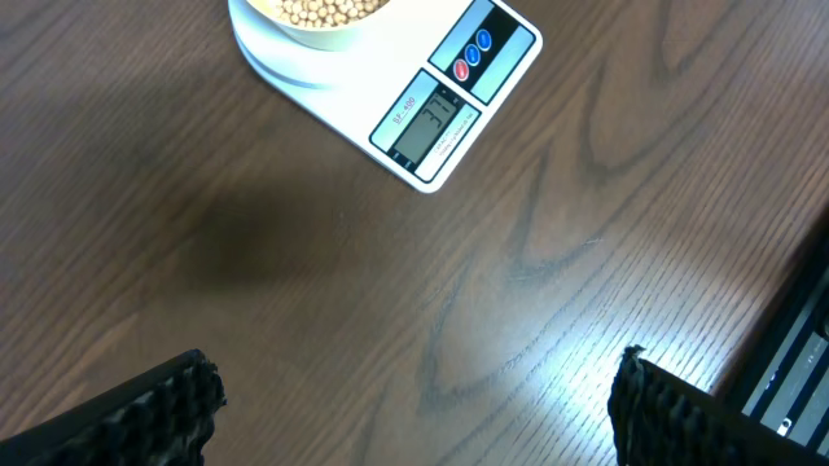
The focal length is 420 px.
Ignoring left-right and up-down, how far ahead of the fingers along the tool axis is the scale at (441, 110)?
Estimated 24.4 cm.
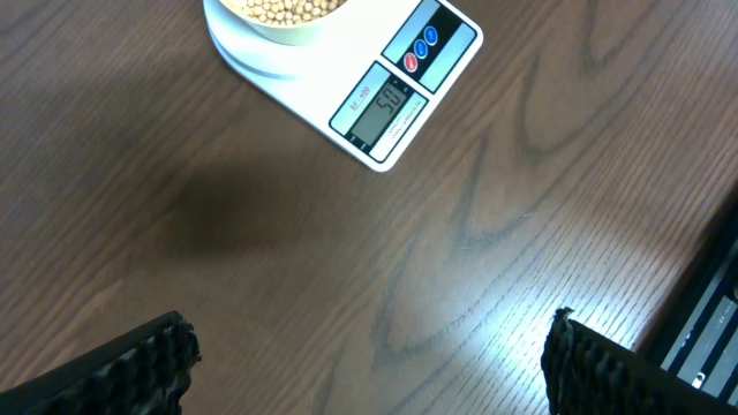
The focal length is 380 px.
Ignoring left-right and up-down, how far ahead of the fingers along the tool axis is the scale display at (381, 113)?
Estimated 23.8 cm.
